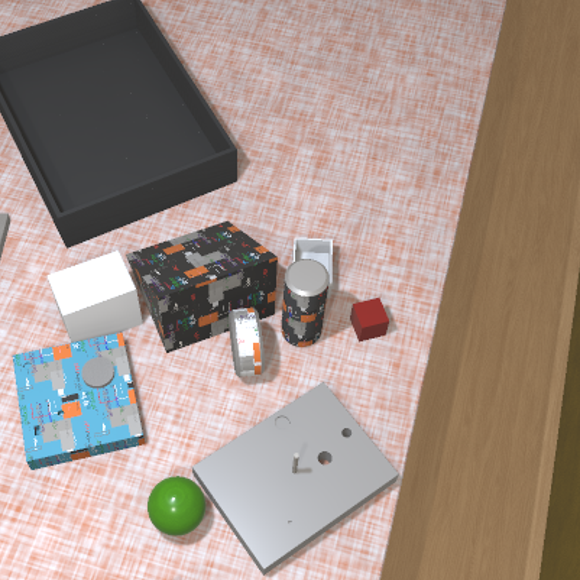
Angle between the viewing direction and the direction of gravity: 32°
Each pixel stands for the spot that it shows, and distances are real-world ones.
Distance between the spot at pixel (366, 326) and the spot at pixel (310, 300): 115 mm
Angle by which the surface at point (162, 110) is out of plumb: 90°
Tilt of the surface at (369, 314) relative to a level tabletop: 0°
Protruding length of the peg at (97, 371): 7 mm
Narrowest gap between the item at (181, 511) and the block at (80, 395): 66 mm
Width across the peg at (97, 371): 40 mm
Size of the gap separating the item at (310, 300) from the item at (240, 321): 33 mm
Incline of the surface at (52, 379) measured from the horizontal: 0°
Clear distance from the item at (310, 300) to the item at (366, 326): 41 mm
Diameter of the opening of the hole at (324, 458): 17 mm
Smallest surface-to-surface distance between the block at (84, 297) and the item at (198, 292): 14 mm
